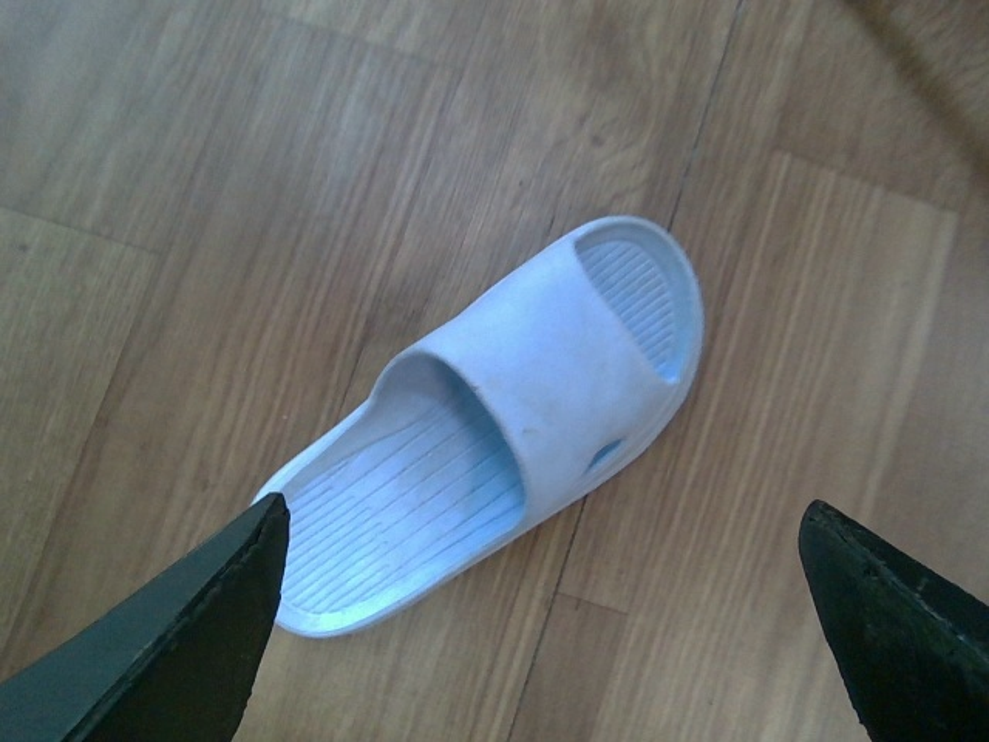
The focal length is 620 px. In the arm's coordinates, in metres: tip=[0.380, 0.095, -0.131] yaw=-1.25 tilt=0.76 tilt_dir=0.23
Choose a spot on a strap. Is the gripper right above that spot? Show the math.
Strap: at (526, 373)
Where the gripper would land: (475, 521)
Offset right in the image ≈ 0.014 m
Offset up in the image ≈ 0.055 m
Image right, in the arm's axes = (cos(yaw), sin(yaw)) = (cos(-1.25), sin(-1.25)) = (0.315, -0.949)
Image up, in the arm's axes = (-sin(yaw), cos(yaw)) = (0.949, 0.315)
Move = offset right × image right + offset up × image up = 0.014 × (0.315, -0.949) + 0.055 × (0.949, 0.315) = (0.057, 0.004) m
New position = tip + move = (0.380, 0.095) + (0.057, 0.004) = (0.437, 0.099) m
Length of the move = √(0.057² + 0.004²) = 0.057 m
Lined up (within 0.02 m)? 0.057 ≥ 0.02, so no
